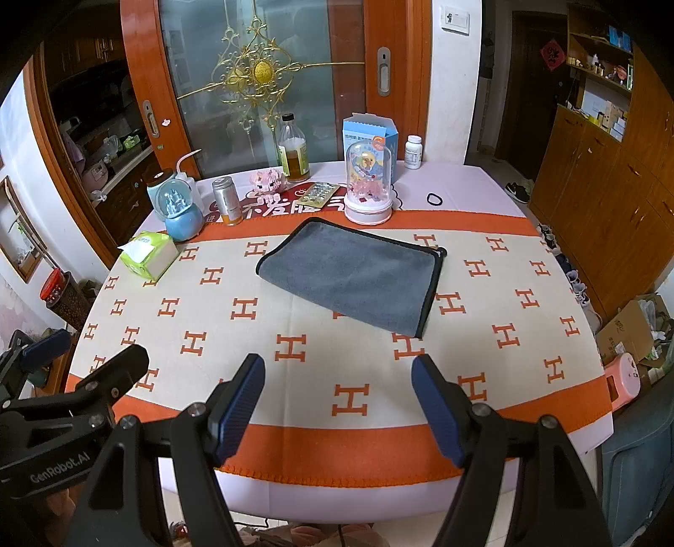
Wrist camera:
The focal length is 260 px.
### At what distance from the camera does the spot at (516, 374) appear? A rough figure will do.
31 cm.

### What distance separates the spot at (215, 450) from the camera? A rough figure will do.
7 cm.

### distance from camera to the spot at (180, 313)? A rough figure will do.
41 cm.

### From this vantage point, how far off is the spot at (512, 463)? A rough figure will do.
23 cm.

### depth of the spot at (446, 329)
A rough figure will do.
37 cm.

